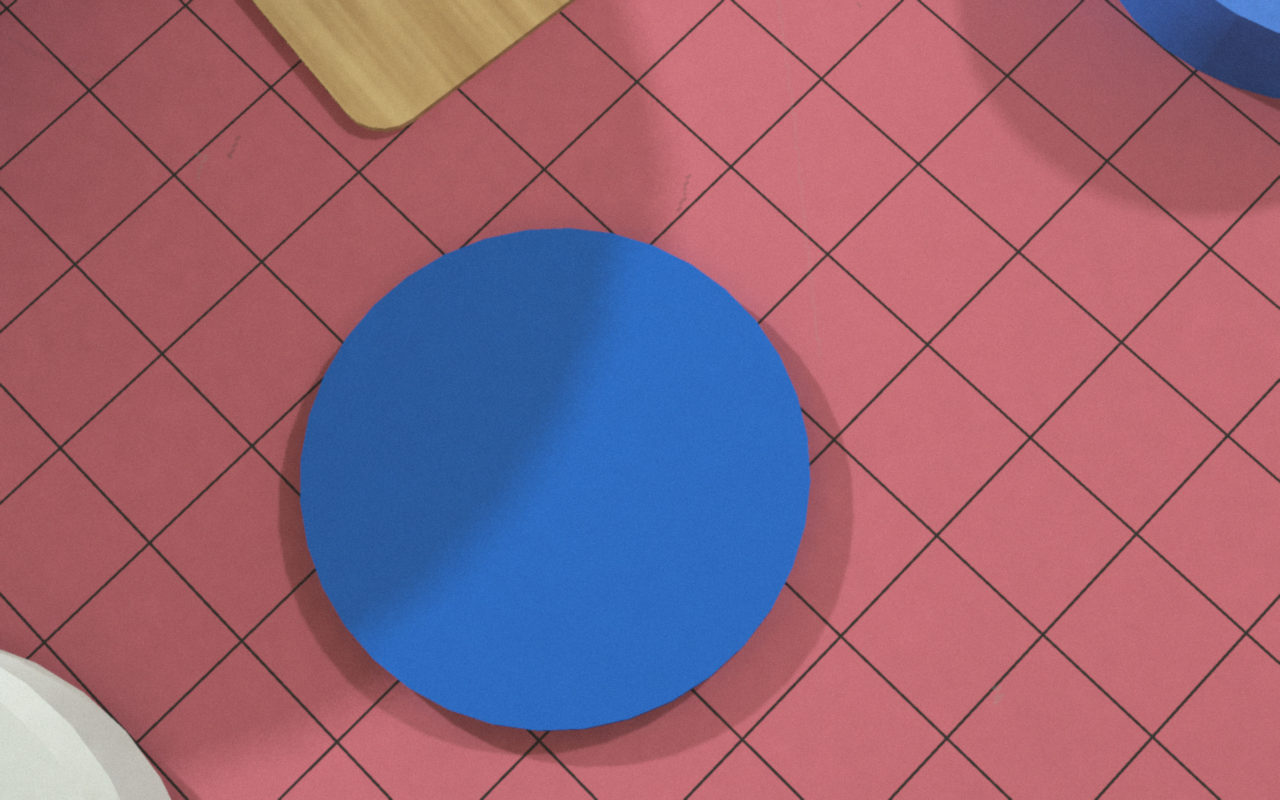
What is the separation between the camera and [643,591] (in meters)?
0.298

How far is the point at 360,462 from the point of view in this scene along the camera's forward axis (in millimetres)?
305

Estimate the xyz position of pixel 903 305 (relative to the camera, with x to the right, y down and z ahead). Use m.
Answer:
(0.051, -0.018, 0.314)

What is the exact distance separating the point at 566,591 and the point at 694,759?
39 millimetres

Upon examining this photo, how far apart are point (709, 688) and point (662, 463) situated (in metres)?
0.043

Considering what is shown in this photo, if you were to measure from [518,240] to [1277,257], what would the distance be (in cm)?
14.8

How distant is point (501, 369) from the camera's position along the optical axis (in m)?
0.309

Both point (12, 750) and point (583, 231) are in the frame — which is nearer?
point (12, 750)

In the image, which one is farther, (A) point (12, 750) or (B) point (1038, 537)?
(B) point (1038, 537)

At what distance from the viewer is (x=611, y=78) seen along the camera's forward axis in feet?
1.073

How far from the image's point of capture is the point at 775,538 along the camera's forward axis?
0.300 meters

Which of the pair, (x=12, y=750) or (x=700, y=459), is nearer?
(x=12, y=750)

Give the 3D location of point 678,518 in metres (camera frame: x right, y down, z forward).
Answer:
(0.007, 0.022, 0.301)

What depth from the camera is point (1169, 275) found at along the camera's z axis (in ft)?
1.031

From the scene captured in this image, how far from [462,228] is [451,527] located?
0.061 metres

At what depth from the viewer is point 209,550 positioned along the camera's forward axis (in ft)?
1.005

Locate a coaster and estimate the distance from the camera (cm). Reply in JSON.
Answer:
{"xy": [555, 479], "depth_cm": 30.4}

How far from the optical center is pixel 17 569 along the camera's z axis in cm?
30.6
